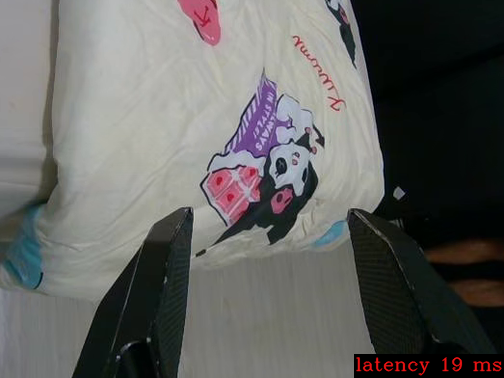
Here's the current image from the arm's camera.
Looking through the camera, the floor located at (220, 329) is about 99.0 cm away.
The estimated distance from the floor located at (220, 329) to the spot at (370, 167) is 58.4 cm.
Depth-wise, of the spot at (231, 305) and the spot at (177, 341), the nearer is the spot at (177, 341).
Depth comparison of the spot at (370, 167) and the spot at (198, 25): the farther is the spot at (370, 167).
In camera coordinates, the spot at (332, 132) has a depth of 57.5 cm.
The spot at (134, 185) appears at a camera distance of 30.6 cm.
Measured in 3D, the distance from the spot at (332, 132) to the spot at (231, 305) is 63.0 cm.
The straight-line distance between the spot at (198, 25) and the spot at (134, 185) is 18.3 cm.
